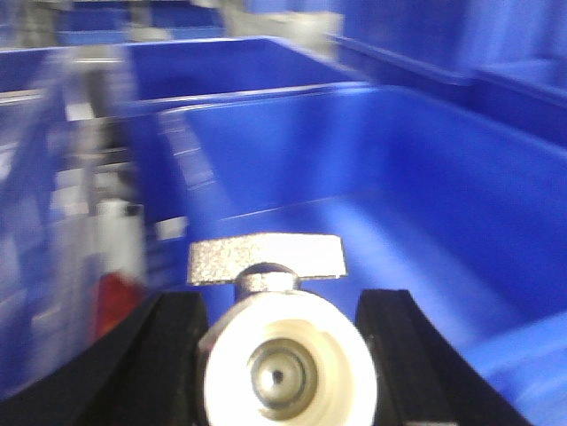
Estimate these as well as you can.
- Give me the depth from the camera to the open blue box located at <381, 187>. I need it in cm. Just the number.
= 65.6
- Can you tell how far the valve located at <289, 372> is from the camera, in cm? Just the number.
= 9.5
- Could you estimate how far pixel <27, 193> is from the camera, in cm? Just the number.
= 43.3
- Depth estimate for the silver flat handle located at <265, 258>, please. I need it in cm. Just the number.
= 10.4
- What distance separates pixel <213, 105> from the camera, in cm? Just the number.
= 52.2
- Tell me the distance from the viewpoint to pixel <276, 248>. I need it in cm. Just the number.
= 10.6
